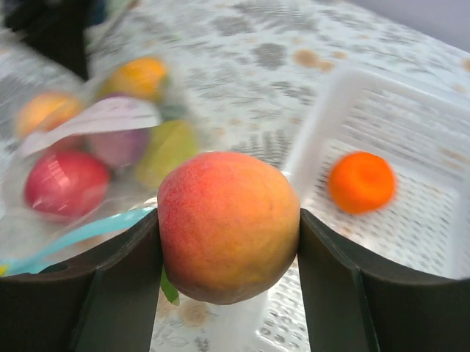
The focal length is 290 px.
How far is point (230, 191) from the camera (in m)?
0.112
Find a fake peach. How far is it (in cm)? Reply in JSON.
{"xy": [228, 224], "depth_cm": 10.7}
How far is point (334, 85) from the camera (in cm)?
32.0
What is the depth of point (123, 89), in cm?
33.5
